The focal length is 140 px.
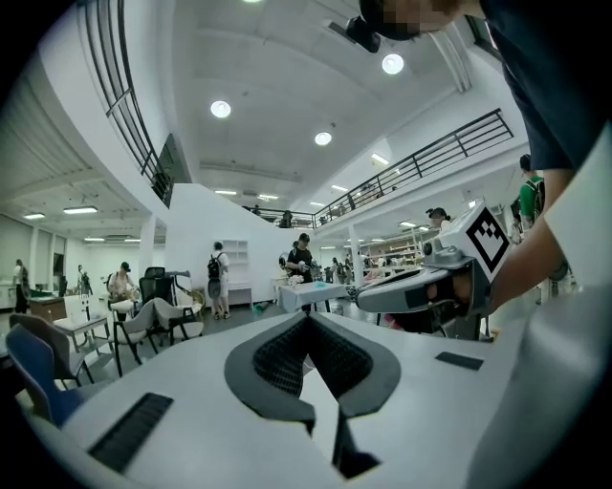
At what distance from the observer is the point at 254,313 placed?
10.644ft

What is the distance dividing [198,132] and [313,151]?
483.7cm

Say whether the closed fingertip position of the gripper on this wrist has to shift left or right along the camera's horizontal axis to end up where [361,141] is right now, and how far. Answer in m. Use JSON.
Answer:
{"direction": "right", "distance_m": 2.360}

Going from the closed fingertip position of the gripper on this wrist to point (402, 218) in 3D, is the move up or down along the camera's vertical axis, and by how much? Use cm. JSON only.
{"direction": "up", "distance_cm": 88.6}

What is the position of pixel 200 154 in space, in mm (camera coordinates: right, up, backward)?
(-4631, 3801, -4993)

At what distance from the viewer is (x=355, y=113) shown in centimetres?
407.7

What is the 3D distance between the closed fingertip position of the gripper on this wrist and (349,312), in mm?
3366

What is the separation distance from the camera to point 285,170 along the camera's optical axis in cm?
725.2

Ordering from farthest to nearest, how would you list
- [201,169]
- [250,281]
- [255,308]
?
[201,169]
[250,281]
[255,308]

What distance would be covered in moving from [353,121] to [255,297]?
712.1 centimetres

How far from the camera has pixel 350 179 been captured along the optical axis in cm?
780.9

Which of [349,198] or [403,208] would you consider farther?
[349,198]

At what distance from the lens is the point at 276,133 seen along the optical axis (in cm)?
491.9

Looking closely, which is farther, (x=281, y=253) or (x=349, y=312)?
(x=281, y=253)

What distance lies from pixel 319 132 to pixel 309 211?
21.309 ft

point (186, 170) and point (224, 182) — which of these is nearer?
point (186, 170)

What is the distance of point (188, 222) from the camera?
348.1 centimetres

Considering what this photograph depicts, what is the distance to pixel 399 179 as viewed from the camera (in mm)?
4159

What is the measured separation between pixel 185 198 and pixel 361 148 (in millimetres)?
6871

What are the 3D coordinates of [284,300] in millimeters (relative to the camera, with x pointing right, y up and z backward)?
(-321, -946, -2137)

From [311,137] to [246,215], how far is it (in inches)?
164.56

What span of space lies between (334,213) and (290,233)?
2707 mm

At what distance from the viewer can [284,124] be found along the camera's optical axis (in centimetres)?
457.5

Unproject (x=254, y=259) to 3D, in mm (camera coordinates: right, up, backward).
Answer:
(-1546, -599, -4282)

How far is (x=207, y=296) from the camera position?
3424 mm

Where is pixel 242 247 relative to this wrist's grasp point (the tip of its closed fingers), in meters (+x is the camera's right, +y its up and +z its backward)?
(-1.873, -0.184, -3.981)

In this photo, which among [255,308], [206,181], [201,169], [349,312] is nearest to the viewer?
[349,312]
